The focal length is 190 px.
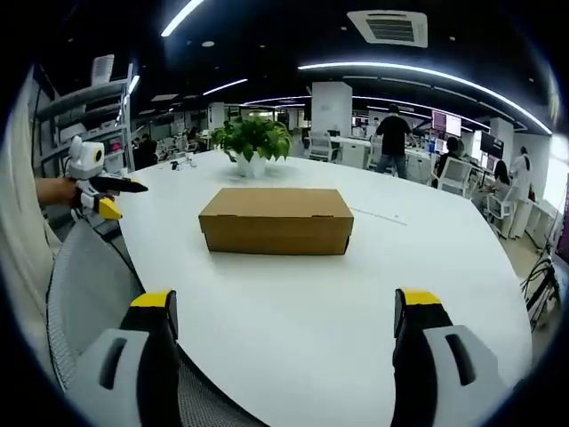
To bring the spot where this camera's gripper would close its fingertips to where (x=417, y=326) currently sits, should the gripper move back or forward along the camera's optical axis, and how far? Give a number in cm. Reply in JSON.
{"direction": "back", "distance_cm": 7.1}

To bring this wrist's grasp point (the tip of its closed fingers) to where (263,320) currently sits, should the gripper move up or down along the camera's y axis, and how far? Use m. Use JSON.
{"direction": "down", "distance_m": 0.104}

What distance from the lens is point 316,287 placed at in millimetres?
297

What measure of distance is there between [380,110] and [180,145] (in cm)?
660.6

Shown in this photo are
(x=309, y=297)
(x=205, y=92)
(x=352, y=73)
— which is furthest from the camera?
(x=205, y=92)

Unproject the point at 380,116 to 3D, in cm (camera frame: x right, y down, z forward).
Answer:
(295.2, -291.0, 477.3)

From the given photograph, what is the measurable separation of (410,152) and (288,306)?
3.063 metres

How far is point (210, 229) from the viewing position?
0.350m

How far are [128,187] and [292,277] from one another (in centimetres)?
38.5

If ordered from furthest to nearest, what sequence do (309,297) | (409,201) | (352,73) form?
(352,73)
(409,201)
(309,297)

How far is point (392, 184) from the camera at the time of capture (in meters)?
0.822

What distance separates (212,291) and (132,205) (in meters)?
0.625

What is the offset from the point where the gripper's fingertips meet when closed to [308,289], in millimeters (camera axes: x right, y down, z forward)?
(29, 77, 165)

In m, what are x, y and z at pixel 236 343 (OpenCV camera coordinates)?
(-0.066, 0.178, 0.198)

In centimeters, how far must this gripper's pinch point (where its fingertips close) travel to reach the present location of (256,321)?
16.0

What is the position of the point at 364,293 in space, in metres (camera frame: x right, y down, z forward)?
(0.134, 0.140, 0.276)

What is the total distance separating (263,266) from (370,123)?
19.269 feet

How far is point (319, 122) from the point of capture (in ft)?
17.399

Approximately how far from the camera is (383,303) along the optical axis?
25.0 centimetres

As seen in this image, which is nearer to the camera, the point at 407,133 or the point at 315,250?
the point at 315,250

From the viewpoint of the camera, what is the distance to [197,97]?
5.169 m

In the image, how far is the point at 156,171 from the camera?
3.806ft

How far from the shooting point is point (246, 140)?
2.485 ft

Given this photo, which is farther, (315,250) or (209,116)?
(209,116)

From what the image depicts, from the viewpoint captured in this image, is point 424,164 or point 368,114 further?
point 368,114

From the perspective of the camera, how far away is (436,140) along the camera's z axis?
228.8cm

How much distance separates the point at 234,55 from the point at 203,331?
4.600 m
